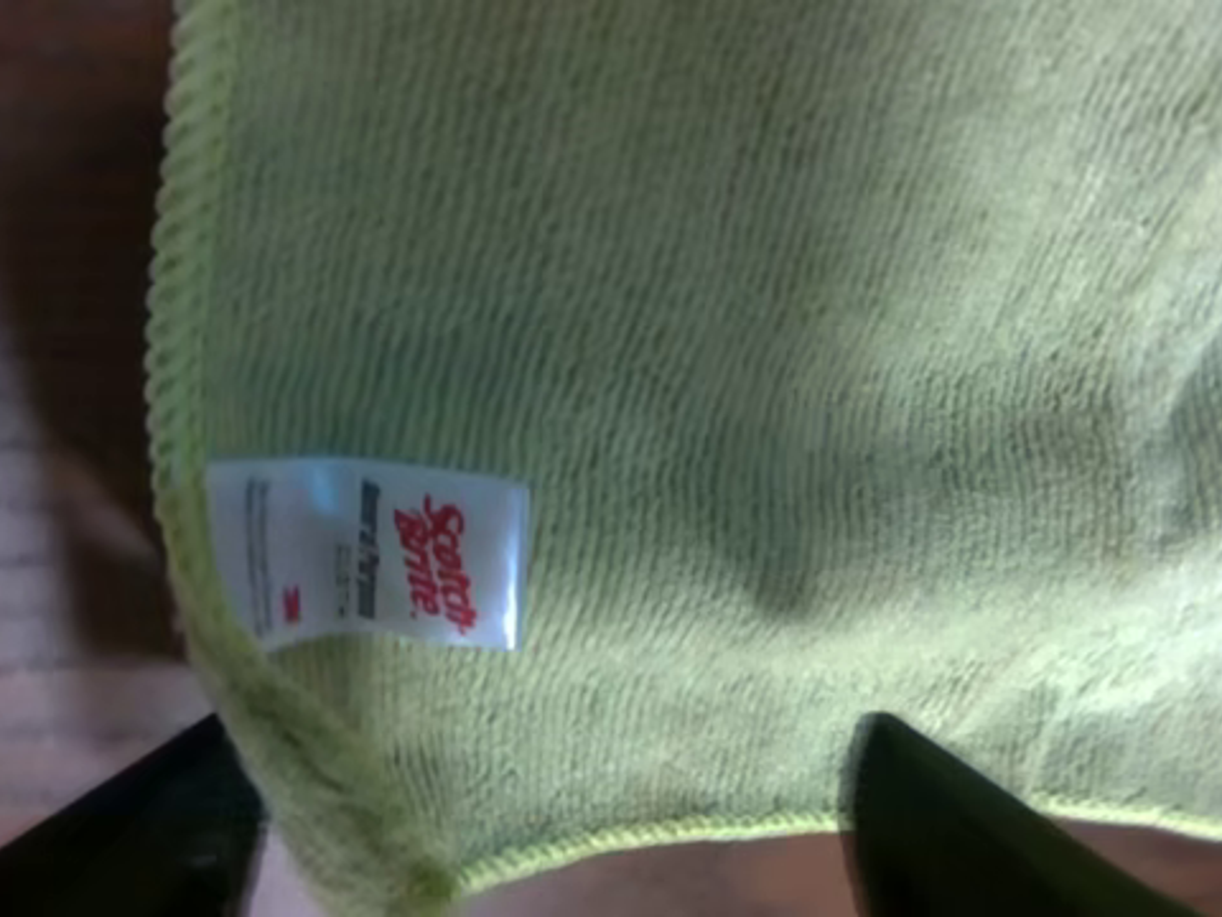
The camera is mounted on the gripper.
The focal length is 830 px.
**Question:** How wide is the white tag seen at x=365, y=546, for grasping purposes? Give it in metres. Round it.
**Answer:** Approximately 0.02 m.

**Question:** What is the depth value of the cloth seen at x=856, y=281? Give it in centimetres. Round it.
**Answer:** Approximately 11 cm.

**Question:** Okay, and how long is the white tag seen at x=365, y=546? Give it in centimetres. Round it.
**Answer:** Approximately 4 cm.

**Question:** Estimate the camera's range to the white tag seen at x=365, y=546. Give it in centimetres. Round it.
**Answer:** Approximately 10 cm.

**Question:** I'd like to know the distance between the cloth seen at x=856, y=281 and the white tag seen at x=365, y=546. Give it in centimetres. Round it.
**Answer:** Approximately 7 cm.

